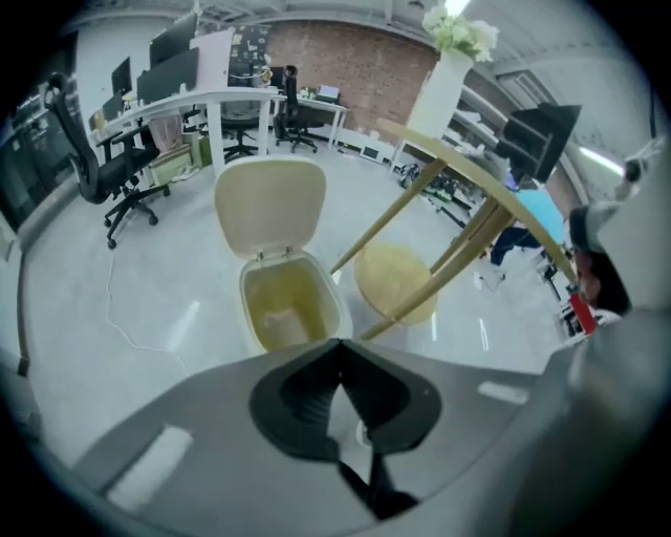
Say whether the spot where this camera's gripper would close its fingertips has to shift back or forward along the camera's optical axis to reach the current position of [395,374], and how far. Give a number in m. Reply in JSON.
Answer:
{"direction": "back", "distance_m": 0.054}

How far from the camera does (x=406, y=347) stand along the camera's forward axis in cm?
70.7

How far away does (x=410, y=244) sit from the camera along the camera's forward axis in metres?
1.284

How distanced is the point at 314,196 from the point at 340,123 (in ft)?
11.014

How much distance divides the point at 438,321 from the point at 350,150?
3.234 meters

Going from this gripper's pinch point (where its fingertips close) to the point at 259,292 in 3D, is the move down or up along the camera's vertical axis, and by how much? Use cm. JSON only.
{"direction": "down", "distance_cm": 4.1}

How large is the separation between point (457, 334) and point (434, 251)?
779 mm

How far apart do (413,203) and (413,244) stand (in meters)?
0.900

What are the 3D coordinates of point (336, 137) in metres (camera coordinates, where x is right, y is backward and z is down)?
(-0.018, -2.728, -2.520)

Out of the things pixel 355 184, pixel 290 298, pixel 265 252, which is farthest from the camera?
pixel 355 184

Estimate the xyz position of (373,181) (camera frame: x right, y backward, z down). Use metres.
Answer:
(0.486, -1.928, -1.056)

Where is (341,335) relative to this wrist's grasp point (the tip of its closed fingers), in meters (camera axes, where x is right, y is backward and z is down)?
(0.001, -0.189, 0.093)

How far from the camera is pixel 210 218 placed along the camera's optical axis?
876 mm

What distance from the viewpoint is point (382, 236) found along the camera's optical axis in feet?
4.084

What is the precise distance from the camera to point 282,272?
1.384 ft

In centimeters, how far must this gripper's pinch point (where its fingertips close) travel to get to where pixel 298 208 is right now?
24.2

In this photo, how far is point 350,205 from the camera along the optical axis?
1.382 metres

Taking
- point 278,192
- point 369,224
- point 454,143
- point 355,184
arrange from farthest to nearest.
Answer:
point 454,143, point 355,184, point 369,224, point 278,192

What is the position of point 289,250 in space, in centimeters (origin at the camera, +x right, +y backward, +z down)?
(-11.8, -38.5, -3.0)

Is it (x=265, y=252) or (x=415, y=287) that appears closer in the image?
(x=265, y=252)

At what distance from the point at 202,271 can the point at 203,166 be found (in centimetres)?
146.0

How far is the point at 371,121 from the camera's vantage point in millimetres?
2435

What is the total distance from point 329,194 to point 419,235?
3.130ft

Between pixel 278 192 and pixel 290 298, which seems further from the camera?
pixel 290 298

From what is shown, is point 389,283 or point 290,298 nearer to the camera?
point 389,283

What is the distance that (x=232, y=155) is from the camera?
4.793 ft

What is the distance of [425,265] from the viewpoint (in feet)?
2.250
